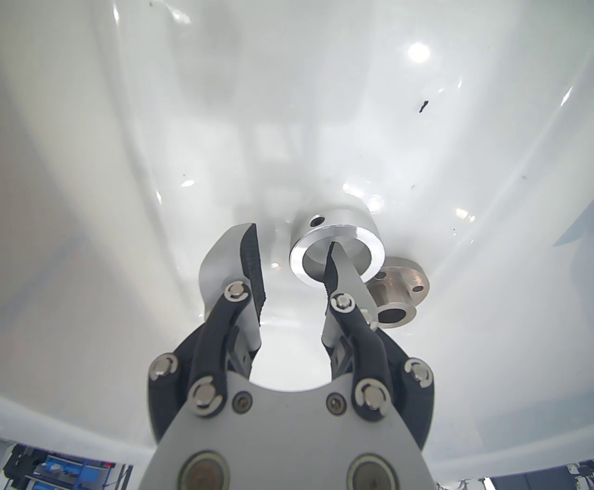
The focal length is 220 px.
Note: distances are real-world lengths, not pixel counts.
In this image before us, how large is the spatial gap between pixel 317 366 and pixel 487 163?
241 mm

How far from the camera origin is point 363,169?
0.326 ft

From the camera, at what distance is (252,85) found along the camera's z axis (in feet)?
0.26

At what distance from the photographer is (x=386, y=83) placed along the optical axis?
0.08 meters

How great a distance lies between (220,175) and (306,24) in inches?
2.55

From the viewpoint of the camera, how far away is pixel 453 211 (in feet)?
0.37

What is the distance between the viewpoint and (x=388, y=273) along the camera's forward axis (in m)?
0.13

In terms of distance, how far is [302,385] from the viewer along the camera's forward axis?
0.30 m

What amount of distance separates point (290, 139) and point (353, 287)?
69 mm

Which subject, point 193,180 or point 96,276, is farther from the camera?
point 96,276

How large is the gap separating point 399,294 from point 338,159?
8.5 cm

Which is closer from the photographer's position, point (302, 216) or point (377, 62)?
point (377, 62)

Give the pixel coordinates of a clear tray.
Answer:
(139, 138)

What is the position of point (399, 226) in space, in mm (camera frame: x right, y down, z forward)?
(60, -12, 120)

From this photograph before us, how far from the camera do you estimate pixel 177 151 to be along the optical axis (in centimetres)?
9.7

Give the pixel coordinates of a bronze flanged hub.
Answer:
[397,295]

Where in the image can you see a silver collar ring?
(350, 218)

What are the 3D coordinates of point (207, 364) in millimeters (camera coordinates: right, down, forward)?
(-24, 34, 64)

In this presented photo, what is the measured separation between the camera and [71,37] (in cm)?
6.9

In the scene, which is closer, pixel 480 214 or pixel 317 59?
pixel 317 59
